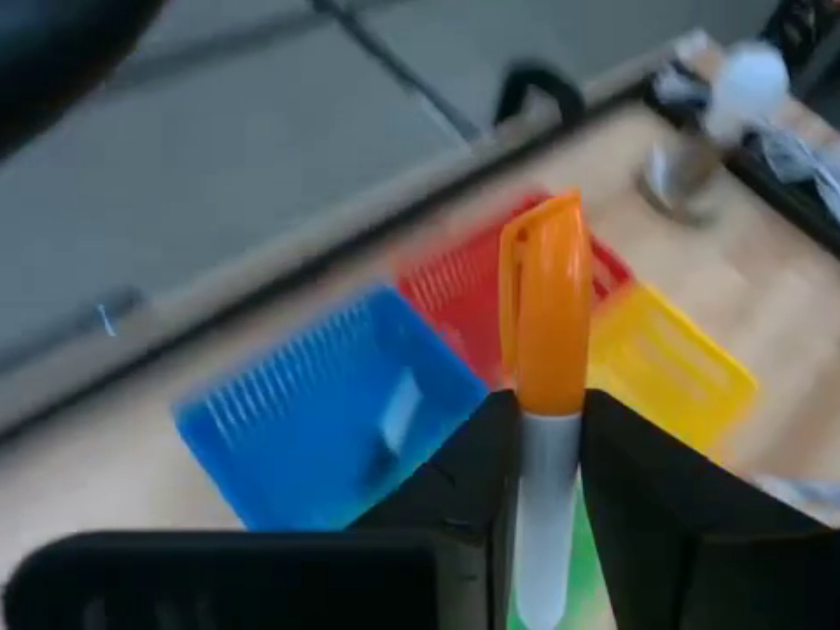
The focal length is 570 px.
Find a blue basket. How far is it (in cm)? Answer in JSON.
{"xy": [280, 427], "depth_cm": 37.6}
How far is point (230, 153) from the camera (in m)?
1.610
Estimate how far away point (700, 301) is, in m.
0.507
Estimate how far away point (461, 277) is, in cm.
44.9
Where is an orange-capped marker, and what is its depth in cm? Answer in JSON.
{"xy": [545, 237], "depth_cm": 9.4}
